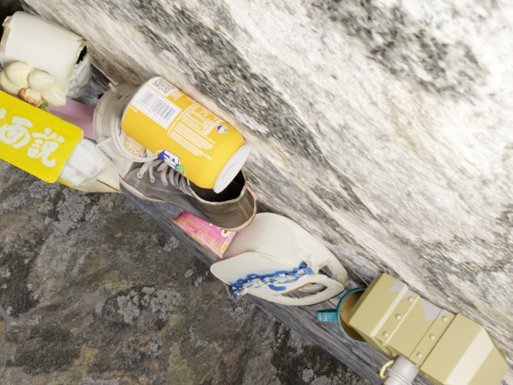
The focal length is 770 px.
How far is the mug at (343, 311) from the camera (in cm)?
123.1
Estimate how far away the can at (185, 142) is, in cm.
90.4
